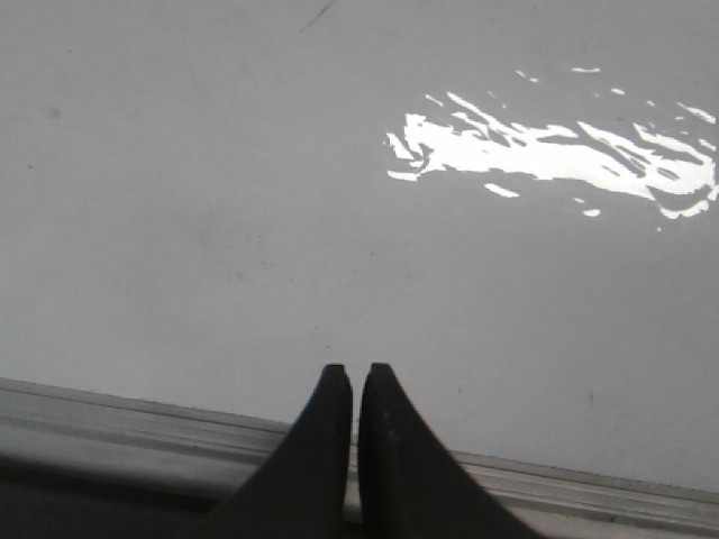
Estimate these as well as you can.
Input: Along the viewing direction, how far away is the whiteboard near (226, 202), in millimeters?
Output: 164mm
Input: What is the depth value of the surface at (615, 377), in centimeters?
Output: 15.7cm
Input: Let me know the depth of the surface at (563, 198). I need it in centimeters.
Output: 16.9cm
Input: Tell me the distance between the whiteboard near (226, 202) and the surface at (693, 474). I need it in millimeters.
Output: 151mm
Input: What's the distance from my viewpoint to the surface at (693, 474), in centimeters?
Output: 15.2cm
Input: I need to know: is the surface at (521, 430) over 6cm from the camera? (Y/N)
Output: Y
